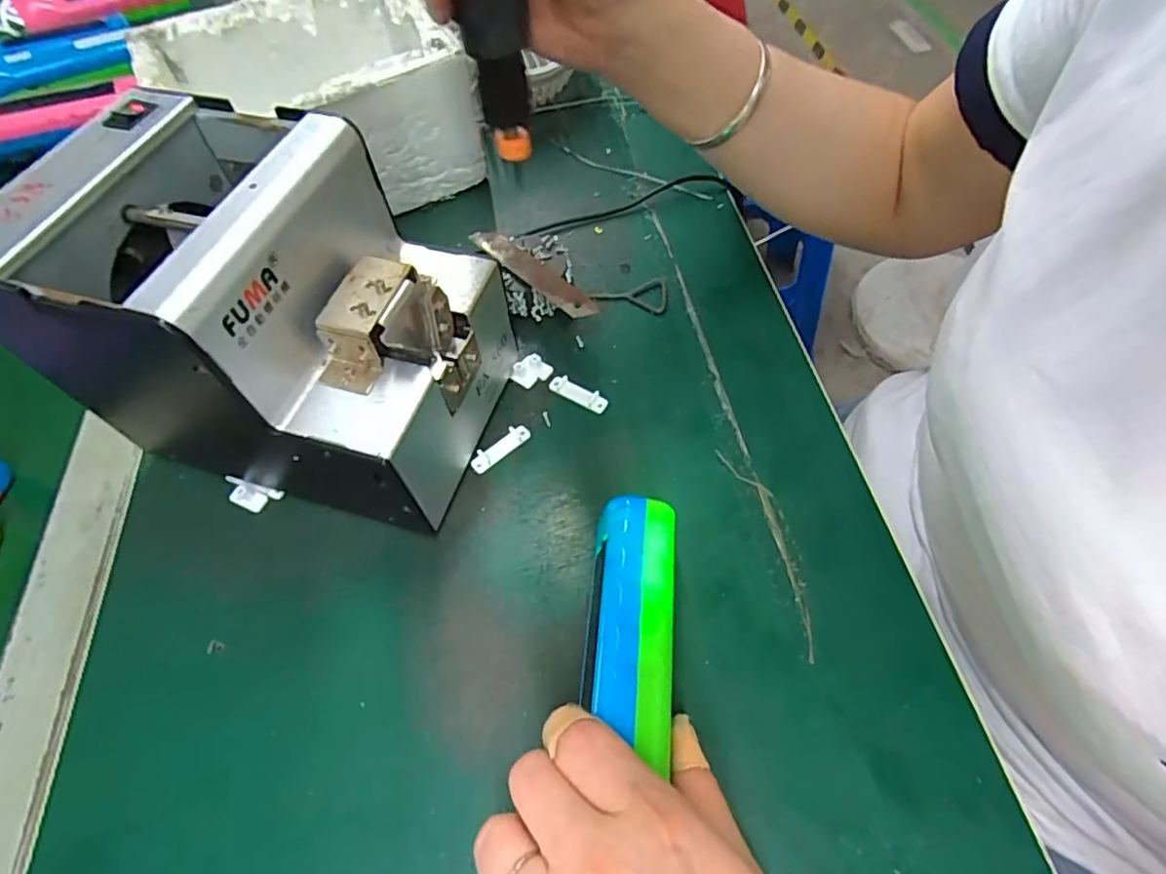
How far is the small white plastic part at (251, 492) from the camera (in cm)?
32.2
